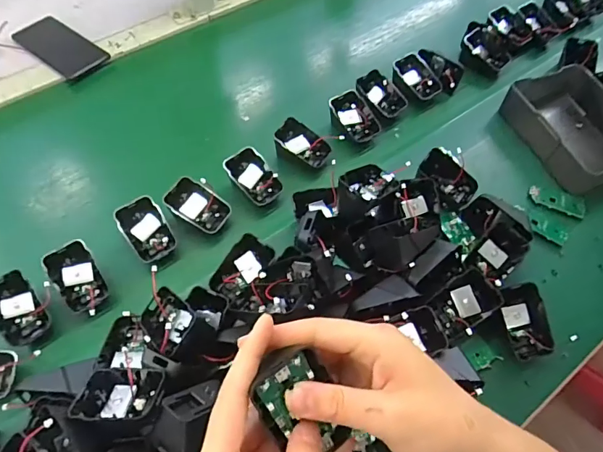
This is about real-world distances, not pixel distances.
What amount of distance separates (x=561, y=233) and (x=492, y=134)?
0.522ft

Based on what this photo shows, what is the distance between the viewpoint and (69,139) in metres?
0.684

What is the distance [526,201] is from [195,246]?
0.397 metres

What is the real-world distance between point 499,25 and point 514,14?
0.108 feet

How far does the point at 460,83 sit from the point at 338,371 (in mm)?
509

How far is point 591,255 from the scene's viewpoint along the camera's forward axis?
0.497m

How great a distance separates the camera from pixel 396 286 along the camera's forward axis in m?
0.432

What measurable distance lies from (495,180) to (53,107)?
630mm

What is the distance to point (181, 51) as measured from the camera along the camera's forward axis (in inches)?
28.64

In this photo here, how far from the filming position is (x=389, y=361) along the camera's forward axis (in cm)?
24.5

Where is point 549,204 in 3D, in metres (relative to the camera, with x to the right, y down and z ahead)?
(0.293, -0.025, 0.529)

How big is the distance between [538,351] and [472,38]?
0.460 metres

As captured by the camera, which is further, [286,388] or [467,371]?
[467,371]

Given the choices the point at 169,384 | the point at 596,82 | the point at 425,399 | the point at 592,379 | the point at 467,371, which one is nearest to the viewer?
the point at 425,399

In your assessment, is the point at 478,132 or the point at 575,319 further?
the point at 478,132

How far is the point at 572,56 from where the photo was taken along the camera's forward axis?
0.649 m

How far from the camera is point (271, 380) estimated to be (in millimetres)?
240

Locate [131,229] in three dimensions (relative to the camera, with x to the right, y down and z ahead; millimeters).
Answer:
(-186, 4, 489)

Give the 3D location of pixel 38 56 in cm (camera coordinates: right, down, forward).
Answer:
(-40.5, -26.1, 69.0)

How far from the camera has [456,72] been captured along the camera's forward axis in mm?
626

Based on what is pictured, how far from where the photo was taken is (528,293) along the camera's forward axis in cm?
43.8

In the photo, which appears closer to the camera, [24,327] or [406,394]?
[406,394]

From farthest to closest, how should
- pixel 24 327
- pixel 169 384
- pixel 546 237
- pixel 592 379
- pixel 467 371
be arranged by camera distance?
pixel 592 379 > pixel 546 237 > pixel 24 327 > pixel 467 371 > pixel 169 384
